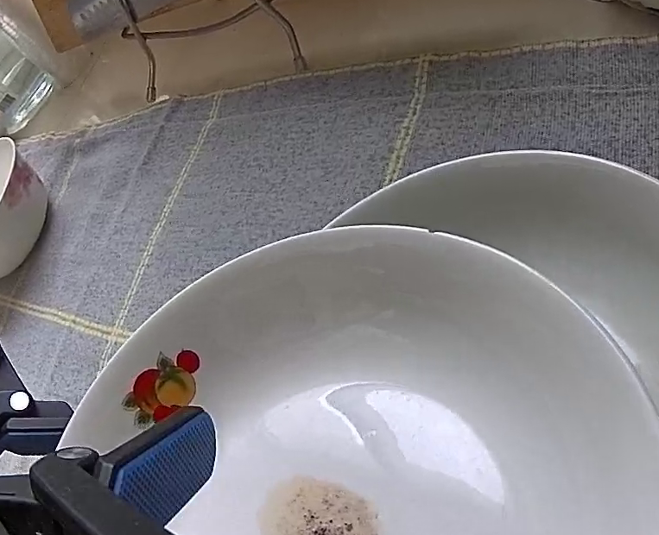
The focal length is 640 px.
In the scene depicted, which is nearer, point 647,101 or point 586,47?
point 647,101

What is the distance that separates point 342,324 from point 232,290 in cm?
3.2

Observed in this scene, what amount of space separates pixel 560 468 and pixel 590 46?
187 millimetres

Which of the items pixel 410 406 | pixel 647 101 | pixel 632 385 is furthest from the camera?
pixel 647 101

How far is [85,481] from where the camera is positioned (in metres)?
0.086

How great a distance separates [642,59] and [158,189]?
0.274 meters

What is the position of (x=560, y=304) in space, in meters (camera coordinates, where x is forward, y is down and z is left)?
(0.127, 0.008, -0.047)

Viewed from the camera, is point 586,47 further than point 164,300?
No

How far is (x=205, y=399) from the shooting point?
0.179 meters

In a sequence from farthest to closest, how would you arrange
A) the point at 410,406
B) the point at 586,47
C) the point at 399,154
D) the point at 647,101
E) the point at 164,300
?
the point at 164,300
the point at 399,154
the point at 586,47
the point at 647,101
the point at 410,406

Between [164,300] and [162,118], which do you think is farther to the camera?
[162,118]

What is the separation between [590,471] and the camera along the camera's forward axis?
11.9 centimetres

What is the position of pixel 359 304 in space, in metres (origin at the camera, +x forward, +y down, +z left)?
(0.167, 0.010, -0.008)

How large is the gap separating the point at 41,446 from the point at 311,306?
109 millimetres

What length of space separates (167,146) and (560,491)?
331mm

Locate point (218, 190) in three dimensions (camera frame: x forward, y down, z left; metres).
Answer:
(0.340, -0.041, 0.060)

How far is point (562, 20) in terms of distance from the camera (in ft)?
0.859

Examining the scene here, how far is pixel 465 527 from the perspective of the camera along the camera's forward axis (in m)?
0.139

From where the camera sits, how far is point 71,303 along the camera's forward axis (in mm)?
376

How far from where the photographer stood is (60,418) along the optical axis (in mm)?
191

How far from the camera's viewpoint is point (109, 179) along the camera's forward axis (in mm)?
414

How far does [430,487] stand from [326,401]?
0.122 feet

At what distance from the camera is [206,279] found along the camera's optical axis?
175 mm
